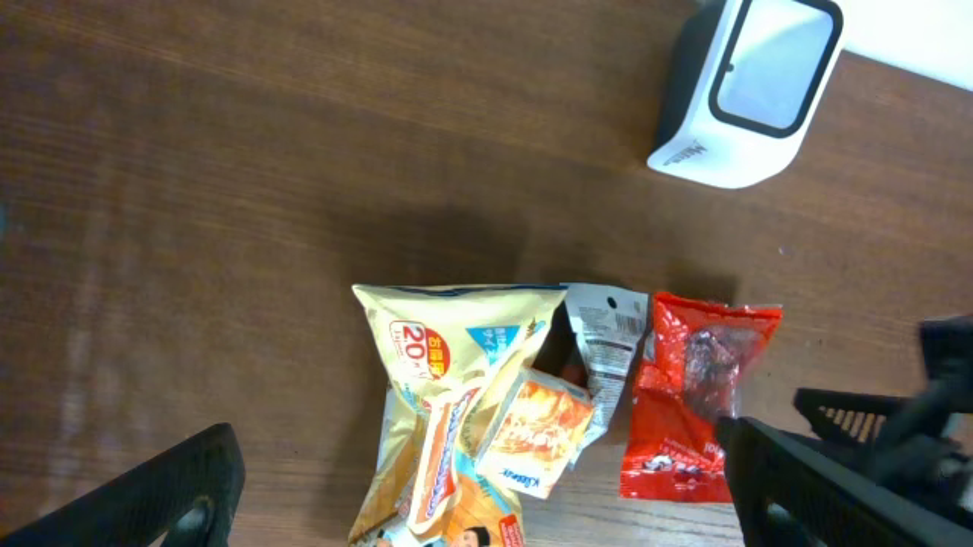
In the frame, are the gripper jaws left or right of the white barcode scanner at x=757, y=46? Answer: left
The white barcode scanner at x=757, y=46 stays where it is. Does the yellow snack bag at x=458, y=335 need to move up or down in the image to get there? Answer: up
For the yellow snack bag at x=458, y=335, the stationary target, which direction must the white barcode scanner at x=757, y=46 be moved horizontally in the image? Answer: left
